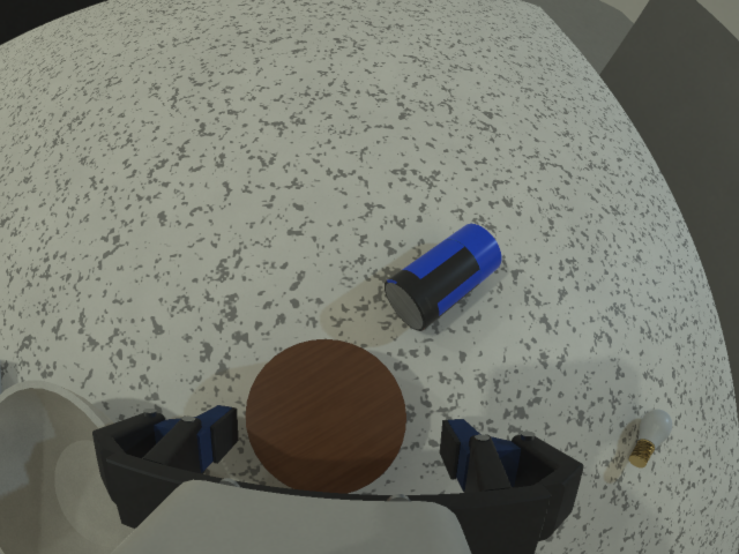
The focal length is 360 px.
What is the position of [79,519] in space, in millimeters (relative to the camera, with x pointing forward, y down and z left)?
(95, 110, 132)

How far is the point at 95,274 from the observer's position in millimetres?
145

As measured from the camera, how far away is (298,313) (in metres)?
0.15

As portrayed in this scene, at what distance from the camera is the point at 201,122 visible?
0.19 m

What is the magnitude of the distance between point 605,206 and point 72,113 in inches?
15.84

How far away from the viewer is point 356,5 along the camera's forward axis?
10.67 inches

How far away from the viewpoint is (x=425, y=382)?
5.86 inches

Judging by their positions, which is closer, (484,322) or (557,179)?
(484,322)

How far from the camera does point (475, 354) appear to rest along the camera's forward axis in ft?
0.51

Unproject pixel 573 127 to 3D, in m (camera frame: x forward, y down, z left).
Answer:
(0.239, -0.122, -0.166)

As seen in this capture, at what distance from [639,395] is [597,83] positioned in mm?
316

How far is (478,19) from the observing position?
0.29 m

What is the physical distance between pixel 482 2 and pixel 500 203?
12.43 inches

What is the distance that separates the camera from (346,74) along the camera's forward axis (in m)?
0.22

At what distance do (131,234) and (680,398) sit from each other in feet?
1.13

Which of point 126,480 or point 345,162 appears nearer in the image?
point 126,480

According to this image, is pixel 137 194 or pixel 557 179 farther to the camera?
pixel 557 179
